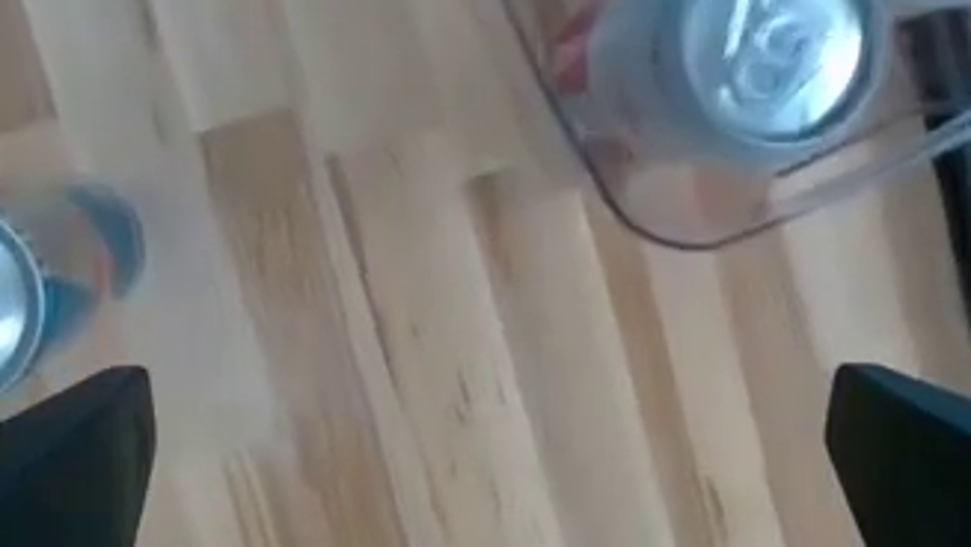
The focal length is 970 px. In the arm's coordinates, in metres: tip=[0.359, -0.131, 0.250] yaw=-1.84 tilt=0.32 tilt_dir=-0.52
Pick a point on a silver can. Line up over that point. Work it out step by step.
Silver can: pixel (723, 63)
Spot straight below the gripper: (386, 254)
Offset right in the picture ~ 0.078 m
Offset up in the picture ~ 0.057 m
Picture right, in the arm's axes = (cos(yaw), sin(yaw)) = (cos(-1.84), sin(-1.84)) = (-0.266, -0.964)
Picture up, in the arm's axes = (-sin(yaw), cos(yaw)) = (0.964, -0.266)
Move = offset right * picture right + offset up * picture up = 0.078 * (-0.266, -0.964) + 0.057 * (0.964, -0.266) = (0.034, -0.090) m
New position = tip + move = (0.359, -0.131) + (0.034, -0.090) = (0.393, -0.221) m
Length of the move = sqrt(0.034**2 + (-0.090)**2) = 0.096 m
Lined up before the move (within 0.02 m)? 0.096 >= 0.02, so no
